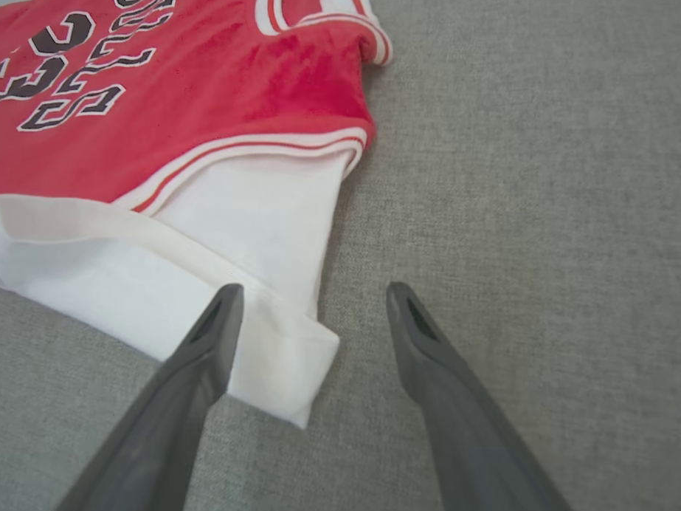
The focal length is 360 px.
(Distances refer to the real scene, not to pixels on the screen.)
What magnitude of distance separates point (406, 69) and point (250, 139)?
7.2 cm

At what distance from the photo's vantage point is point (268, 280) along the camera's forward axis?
12.3 cm

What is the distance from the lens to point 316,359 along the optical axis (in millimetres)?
109

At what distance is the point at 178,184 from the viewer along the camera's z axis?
0.140m

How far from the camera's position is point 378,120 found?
14.2 cm

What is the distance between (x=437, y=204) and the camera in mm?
122

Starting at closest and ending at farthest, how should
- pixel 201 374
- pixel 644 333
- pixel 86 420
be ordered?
pixel 201 374
pixel 644 333
pixel 86 420

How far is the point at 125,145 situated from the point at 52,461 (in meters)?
0.131

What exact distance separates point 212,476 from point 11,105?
0.252 metres

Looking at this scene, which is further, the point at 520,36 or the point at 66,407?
the point at 520,36

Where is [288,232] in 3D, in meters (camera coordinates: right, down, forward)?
(-0.019, -0.008, 0.127)

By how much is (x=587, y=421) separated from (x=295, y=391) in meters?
0.078

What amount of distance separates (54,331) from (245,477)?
98 millimetres

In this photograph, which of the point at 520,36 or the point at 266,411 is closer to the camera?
the point at 266,411

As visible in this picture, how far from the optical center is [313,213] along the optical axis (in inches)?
4.99

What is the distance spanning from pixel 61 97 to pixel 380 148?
19.3 centimetres

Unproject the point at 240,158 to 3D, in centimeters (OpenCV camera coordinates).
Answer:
(-3.9, -3.8, 14.0)

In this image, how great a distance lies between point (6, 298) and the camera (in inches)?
5.88

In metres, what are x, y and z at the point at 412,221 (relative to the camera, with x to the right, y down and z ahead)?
(0.024, -0.011, 0.122)

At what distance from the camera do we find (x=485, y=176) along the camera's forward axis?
0.123 metres

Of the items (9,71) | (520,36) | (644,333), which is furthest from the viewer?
(9,71)

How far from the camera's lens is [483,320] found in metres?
0.106

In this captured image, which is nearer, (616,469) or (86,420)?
(616,469)
